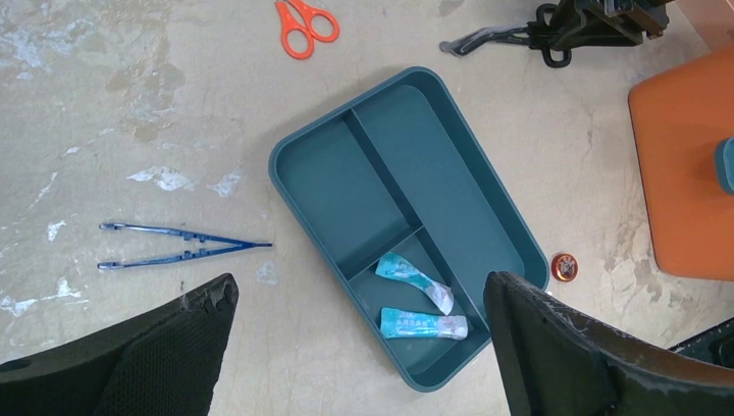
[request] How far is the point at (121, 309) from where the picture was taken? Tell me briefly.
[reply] 29.0 cm.
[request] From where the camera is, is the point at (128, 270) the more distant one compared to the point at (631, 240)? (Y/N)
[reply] N
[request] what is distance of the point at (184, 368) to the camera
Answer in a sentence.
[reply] The point at (184, 368) sits about 11.2 cm away.
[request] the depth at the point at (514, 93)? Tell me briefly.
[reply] Somewhere near 40.0 cm.
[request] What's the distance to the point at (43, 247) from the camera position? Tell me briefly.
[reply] Around 28.0 cm.
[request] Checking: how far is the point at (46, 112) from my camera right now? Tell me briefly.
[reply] Looks like 28.6 cm.
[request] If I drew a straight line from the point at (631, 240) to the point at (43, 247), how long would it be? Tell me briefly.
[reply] About 49.4 cm, straight-line.
